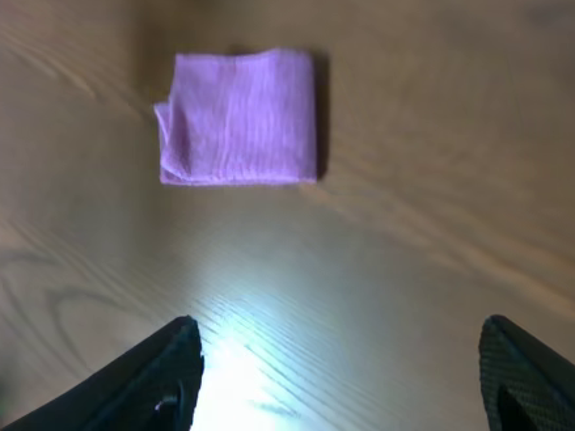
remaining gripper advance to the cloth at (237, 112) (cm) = 32.5
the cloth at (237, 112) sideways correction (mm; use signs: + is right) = -93
